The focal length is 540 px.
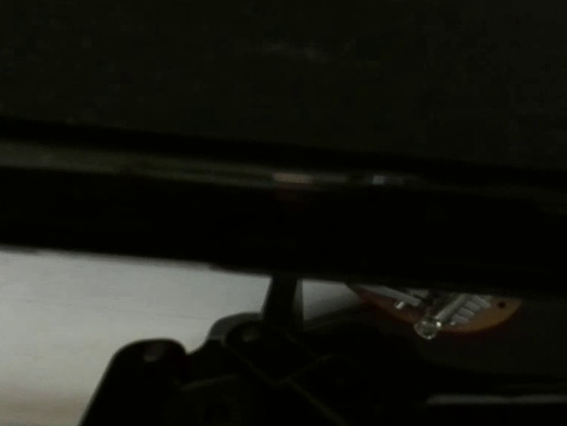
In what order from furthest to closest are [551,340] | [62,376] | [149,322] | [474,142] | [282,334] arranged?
[62,376] > [149,322] > [551,340] > [282,334] > [474,142]

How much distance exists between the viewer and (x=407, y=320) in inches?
7.78

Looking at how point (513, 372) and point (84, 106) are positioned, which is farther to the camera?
point (513, 372)

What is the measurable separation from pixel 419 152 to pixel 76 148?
54 mm

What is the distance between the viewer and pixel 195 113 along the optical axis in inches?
3.56

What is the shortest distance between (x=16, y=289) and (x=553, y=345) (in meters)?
0.207

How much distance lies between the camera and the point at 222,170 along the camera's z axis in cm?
8.0

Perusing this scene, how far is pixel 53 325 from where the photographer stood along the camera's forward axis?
23.0cm

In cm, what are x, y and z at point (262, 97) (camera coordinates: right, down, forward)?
(-0.3, -1.9, 9.2)

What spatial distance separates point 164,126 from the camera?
0.089 meters

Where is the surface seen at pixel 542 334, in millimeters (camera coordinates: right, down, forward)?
(99, 47, 197)

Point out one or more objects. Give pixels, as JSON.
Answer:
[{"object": "broad black mass", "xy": [315, 74]}]

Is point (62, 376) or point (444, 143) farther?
point (62, 376)

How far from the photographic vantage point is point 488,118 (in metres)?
0.088

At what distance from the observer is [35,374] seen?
250mm

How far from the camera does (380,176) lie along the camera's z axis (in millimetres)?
84

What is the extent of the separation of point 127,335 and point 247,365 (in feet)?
0.445

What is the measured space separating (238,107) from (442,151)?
1.34 inches
